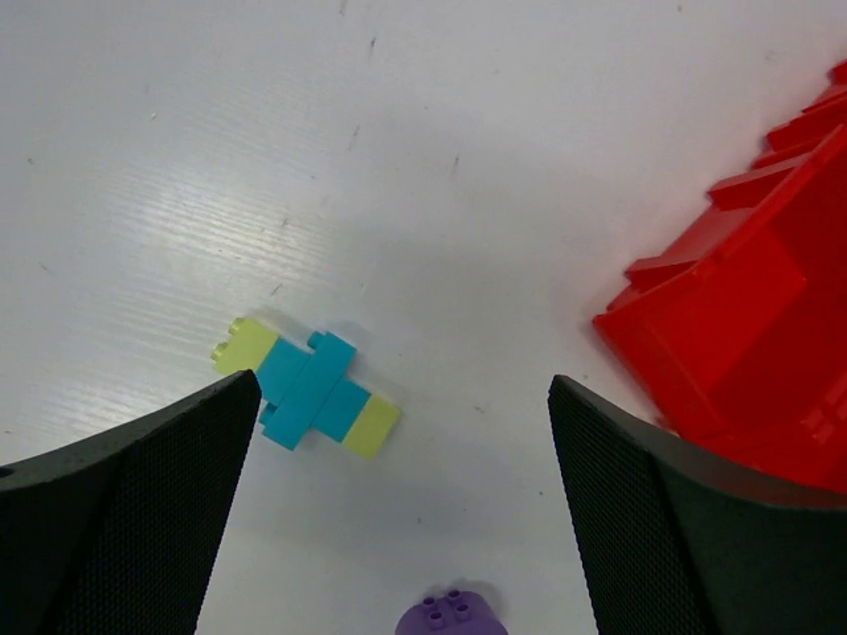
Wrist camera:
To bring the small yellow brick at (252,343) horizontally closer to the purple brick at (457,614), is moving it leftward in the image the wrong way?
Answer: yes
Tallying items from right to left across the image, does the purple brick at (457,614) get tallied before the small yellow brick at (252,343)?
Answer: yes
